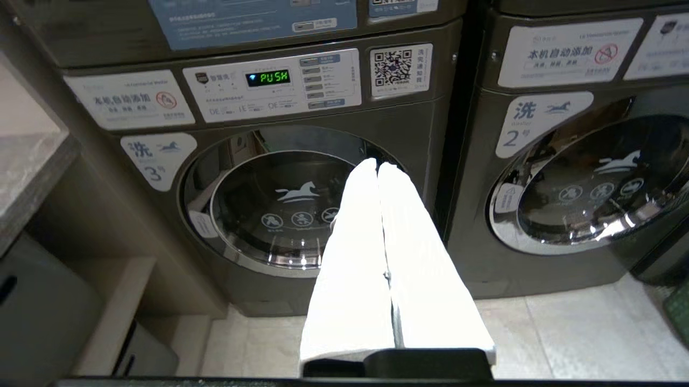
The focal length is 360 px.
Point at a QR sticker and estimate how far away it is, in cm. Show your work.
Pixel: (400, 63)
Edges: (371, 73), (431, 66)
Span in the image = sqrt((431 - 371)^2 + (73 - 66)^2) = 60 px
Physical span: about 10.0 cm
Distance = focal length * physical span / span in the image = 360 * 10.0 / 60 = 60.0 cm
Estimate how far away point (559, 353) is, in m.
1.131
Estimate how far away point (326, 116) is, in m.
0.632
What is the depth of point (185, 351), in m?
1.199
